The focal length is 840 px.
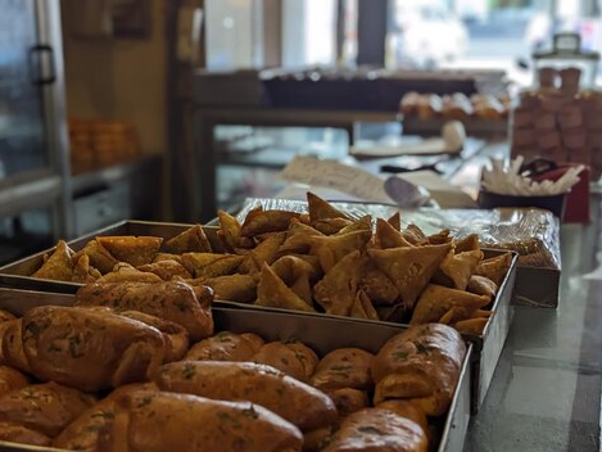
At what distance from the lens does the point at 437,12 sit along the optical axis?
736cm

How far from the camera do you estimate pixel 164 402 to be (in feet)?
2.47

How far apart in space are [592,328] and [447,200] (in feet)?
2.06

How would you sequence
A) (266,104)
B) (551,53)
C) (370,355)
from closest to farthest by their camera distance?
(370,355)
(551,53)
(266,104)

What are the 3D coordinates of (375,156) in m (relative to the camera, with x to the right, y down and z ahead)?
(0.26, -0.25, 3.00)

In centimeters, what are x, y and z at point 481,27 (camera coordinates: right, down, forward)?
(162, -178, 764)

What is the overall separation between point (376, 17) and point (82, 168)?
2145 mm

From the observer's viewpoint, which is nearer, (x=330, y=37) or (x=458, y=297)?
(x=458, y=297)

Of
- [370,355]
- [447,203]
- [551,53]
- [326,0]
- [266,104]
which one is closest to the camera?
[370,355]

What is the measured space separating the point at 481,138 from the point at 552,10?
408 centimetres

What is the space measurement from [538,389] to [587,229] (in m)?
1.04

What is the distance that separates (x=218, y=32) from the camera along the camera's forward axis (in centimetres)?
516

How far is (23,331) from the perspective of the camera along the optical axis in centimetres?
91

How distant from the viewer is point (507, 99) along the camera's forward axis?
3.81 m

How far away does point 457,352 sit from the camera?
0.93 m

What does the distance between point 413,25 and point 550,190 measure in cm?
575

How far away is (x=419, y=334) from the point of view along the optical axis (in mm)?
938

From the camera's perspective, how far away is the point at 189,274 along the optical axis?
3.97ft

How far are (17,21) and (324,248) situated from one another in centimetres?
300

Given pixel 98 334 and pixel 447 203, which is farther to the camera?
pixel 447 203

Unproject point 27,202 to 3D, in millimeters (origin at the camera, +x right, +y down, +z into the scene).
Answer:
(-1240, -108, 3778)

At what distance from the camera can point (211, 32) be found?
5013 millimetres

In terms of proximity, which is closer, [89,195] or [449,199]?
[449,199]
